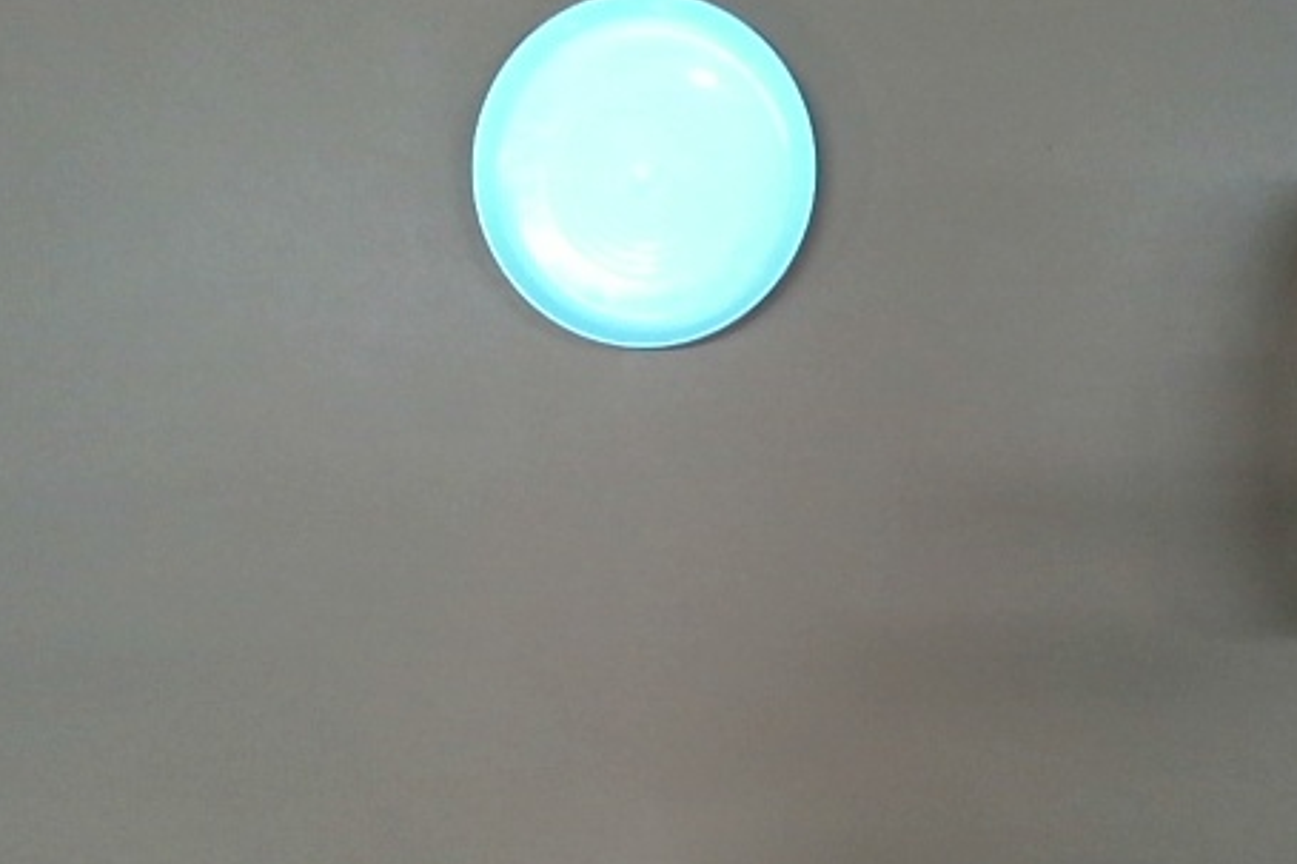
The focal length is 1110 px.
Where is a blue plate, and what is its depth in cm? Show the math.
Position in the image: (645, 169)
Opposite edges: (474, 169), (816, 169)
Apparent size = 816 - 474 = 342 px
True size ≈ 18.5 cm
Distance from the camera = focal length * true size / apparent size = 1110 * 18.5 / 342 = 60.0 cm
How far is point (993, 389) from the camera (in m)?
0.620
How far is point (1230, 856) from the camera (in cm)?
65.9
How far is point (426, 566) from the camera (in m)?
0.650
